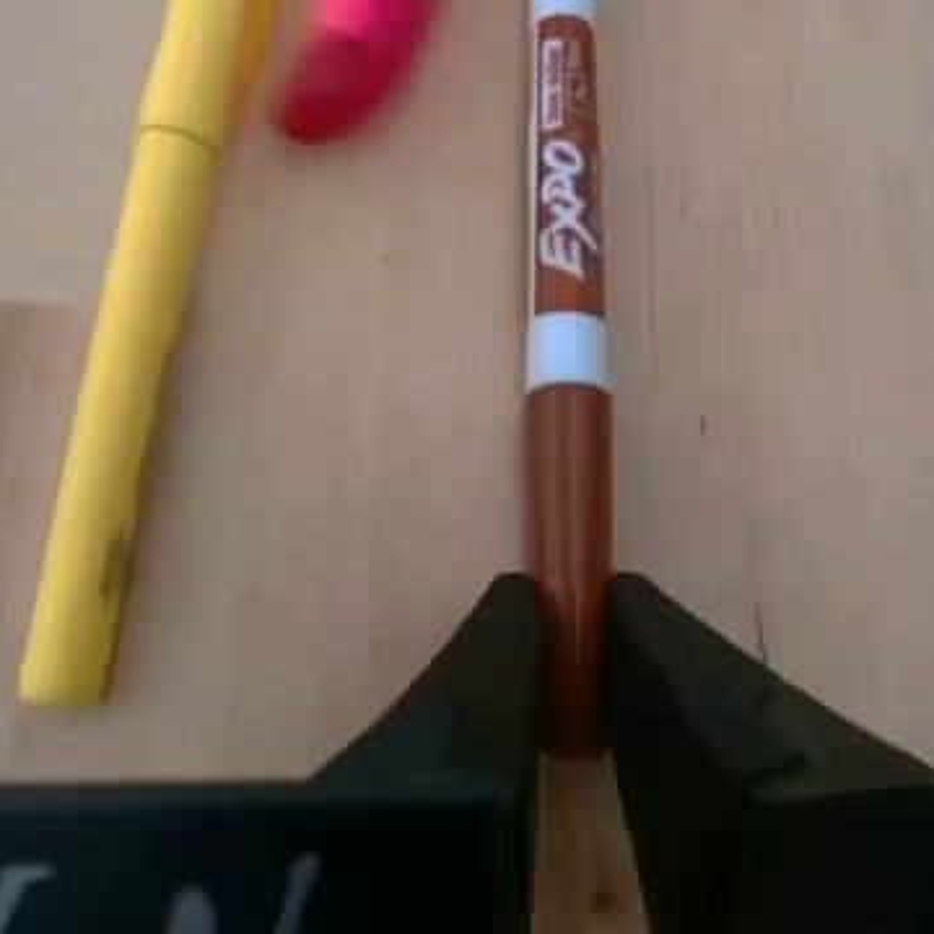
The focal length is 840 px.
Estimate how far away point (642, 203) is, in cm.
11.6
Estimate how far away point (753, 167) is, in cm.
11.9
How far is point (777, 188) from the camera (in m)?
0.12
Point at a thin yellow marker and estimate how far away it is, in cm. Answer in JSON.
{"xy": [86, 595], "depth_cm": 9.5}
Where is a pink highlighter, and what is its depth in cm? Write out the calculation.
Pixel: (356, 55)
Edges: (305, 44), (398, 83)
Apparent size = sqrt((398 - 305)**2 + (83 - 44)**2) = 101 px
True size ~ 1.3 cm
Depth = focal length * true size / apparent size = 840 * 1.3 / 101 = 10.8 cm
